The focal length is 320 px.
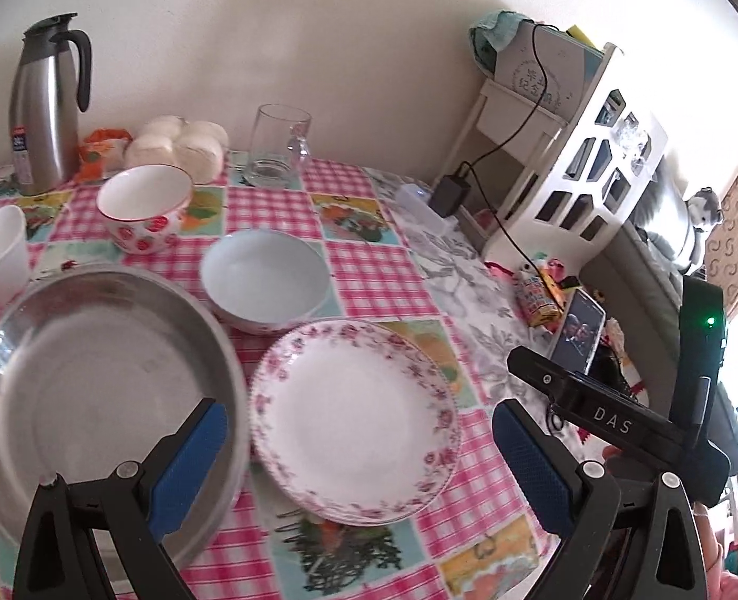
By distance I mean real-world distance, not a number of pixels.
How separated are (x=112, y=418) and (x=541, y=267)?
64.6cm

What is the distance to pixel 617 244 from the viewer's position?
61.8 cm

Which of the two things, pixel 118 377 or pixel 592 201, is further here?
pixel 592 201

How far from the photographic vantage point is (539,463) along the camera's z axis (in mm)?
73

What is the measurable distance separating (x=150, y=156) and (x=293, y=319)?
327 millimetres

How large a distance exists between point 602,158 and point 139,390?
0.76m

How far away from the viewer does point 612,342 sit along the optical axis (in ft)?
1.66

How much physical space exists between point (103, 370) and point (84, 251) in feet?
0.61

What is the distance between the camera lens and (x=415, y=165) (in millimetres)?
710

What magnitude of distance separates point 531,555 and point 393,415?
22.0 cm

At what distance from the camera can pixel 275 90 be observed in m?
0.48

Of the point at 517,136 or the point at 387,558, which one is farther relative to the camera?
the point at 517,136

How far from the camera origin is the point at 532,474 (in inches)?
2.96

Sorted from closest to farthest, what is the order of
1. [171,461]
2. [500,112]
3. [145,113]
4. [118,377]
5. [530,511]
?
[171,461] → [118,377] → [530,511] → [145,113] → [500,112]

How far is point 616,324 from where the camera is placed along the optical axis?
54.2 centimetres

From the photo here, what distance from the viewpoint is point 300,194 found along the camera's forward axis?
0.47 meters

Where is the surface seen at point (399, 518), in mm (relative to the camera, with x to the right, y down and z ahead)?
(24, 157, 194)

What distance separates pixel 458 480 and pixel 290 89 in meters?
0.65

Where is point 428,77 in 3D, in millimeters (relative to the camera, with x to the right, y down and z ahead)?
(126, -462, 547)

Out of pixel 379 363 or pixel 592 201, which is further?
pixel 592 201

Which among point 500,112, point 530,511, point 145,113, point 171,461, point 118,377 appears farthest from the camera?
point 500,112

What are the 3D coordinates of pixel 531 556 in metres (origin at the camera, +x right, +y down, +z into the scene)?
(0.169, 0.257, 0.219)

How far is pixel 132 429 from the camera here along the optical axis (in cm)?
16.1
